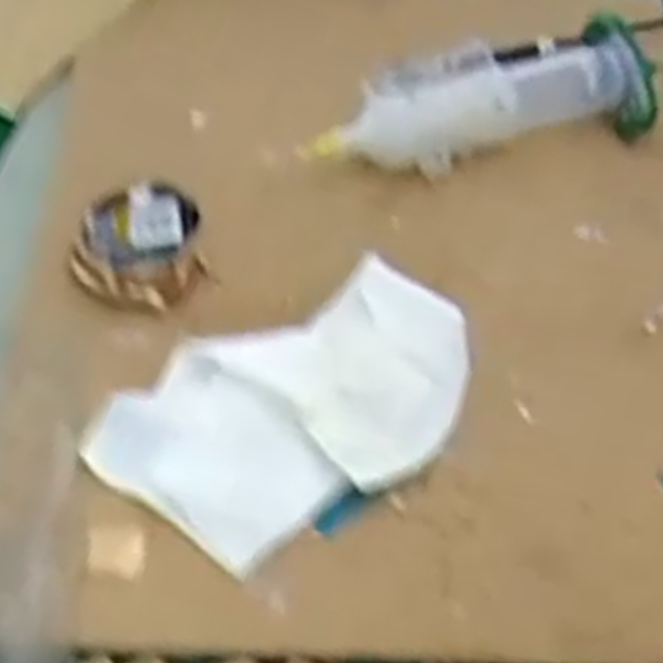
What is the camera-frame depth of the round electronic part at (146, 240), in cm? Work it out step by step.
Edges: (67, 262), (205, 262)
Physical size parallel to the image plane ≈ 4.7 cm
Apparent size = 205 − 67 = 138 px
Focal length ≈ 1300 px
Distance from the camera = focal length × physical size ÷ apparent size = 1300 × 4.7 ÷ 138 = 44.3 cm
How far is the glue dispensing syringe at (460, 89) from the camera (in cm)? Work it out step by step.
Edges: (305, 147), (650, 79)
Physical size parallel to the image plane ≈ 13.7 cm
Apparent size = √((650 − 305)² + (147 − 79)²) = 352 px
Distance from the camera = focal length × physical size ÷ apparent size = 1300 × 13.7 ÷ 352 = 50.6 cm
